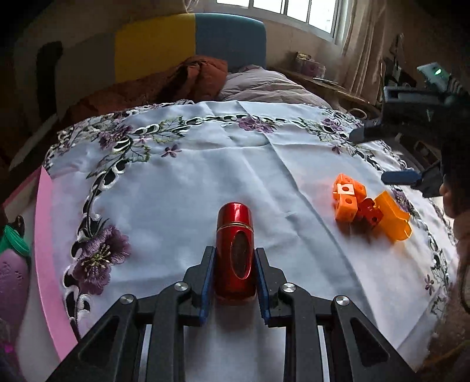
In this image, the depth of the white embroidered cloth is roughly 20 cm.
The segment joining the red metal cylinder @ (234, 277) and the white embroidered cloth @ (188, 159) has a length of 15 cm.
The red metal cylinder is roughly 2 cm across.
